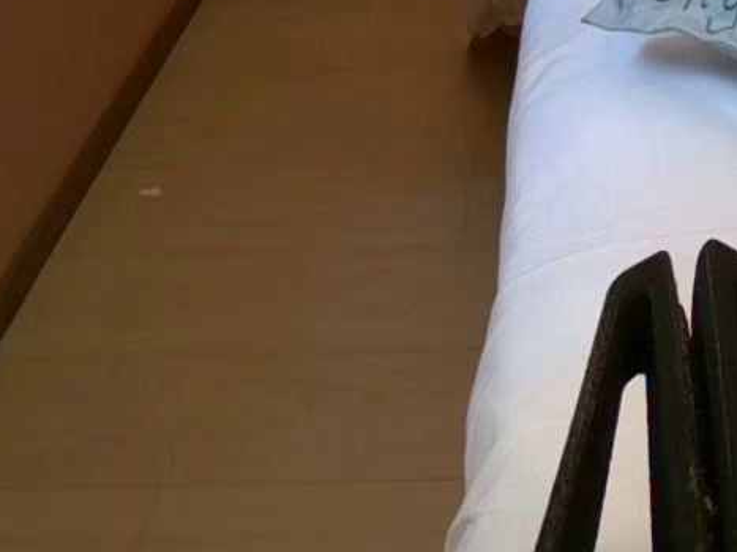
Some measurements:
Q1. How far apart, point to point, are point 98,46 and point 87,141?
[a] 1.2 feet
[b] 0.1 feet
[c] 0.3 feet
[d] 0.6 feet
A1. d

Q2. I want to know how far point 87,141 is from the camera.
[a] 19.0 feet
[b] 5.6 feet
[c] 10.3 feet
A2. b

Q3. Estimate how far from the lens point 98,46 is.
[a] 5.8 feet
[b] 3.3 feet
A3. a

